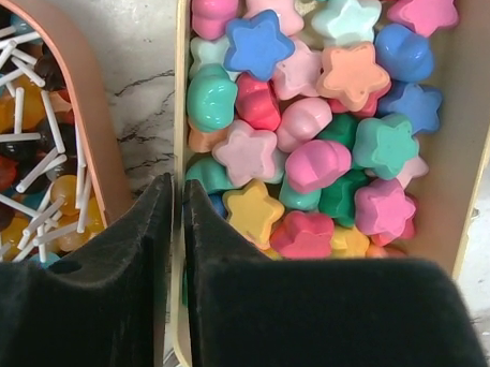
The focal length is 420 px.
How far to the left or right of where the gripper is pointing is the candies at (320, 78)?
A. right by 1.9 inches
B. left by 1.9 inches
A. right by 1.9 inches

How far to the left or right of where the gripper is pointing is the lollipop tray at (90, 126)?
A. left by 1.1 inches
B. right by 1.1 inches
A. left by 1.1 inches

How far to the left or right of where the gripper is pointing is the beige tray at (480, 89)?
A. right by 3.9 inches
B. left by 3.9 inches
A. right by 3.9 inches

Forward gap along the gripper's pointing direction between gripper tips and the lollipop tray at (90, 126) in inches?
0.5 inches

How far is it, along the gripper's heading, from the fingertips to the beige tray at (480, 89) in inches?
0.7 inches

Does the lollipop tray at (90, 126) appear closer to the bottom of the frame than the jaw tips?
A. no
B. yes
A. no

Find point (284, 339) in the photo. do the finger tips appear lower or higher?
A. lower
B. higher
B. higher

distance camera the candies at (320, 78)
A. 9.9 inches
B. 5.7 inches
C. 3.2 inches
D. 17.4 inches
B. 5.7 inches

